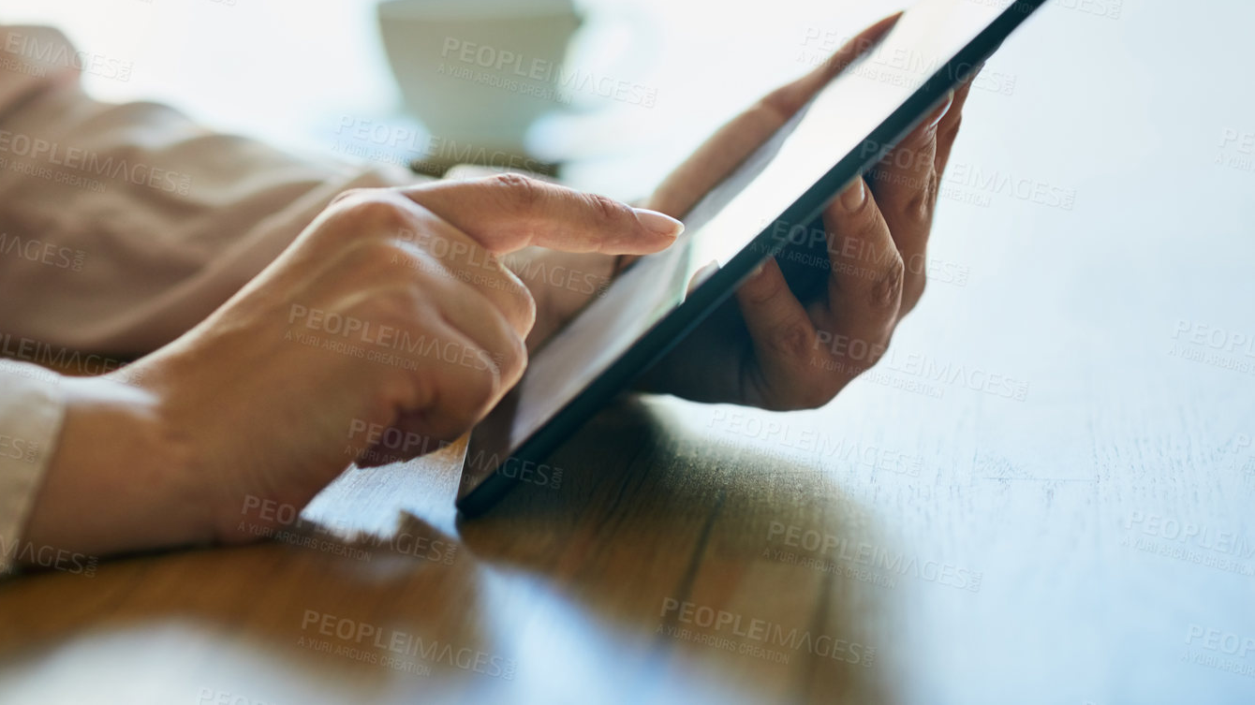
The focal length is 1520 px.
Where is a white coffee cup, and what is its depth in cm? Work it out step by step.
Position in the image: (479, 64)
Edges: (388, 64), (563, 60)
Size in the image = √((563 - 388)² + (64 - 60)²) = 175 px
True size ≈ 9.4 cm
Distance = focal length · true size / size in the image = 1520 · 9.4 / 175 = 81.6 cm
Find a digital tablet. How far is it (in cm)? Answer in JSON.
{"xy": [758, 208], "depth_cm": 37.1}
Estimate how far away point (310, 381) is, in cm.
38.0
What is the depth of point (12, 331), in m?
0.507
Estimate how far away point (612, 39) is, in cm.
87.1
